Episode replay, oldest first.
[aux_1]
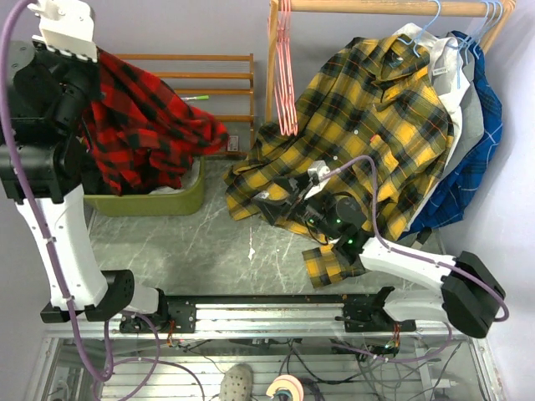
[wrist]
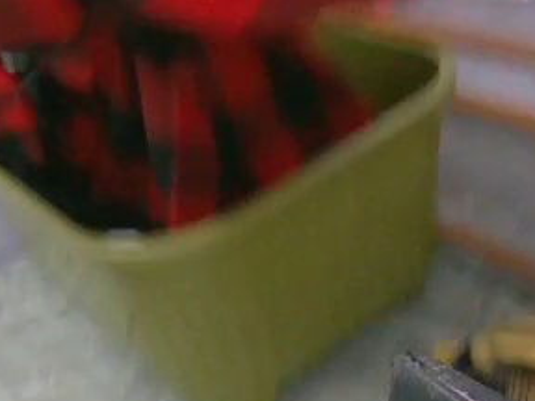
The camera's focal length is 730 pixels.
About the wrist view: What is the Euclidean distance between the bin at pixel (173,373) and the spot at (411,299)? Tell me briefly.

Roughly 190 millimeters.

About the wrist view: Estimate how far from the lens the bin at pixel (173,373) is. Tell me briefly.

It's roughly 465 millimeters from the lens.

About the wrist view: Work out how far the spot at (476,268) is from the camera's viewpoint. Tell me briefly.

Approximately 564 millimeters.

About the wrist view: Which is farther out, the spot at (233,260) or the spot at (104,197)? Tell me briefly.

The spot at (104,197) is farther.

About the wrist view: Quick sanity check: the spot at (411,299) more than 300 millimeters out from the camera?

Yes

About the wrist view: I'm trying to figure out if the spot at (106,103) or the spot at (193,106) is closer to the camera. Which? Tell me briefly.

the spot at (193,106)

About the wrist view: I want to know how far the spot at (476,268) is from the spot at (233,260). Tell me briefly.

246 millimeters or so.

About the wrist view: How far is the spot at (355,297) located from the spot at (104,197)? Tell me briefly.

It comes to 196 millimeters.

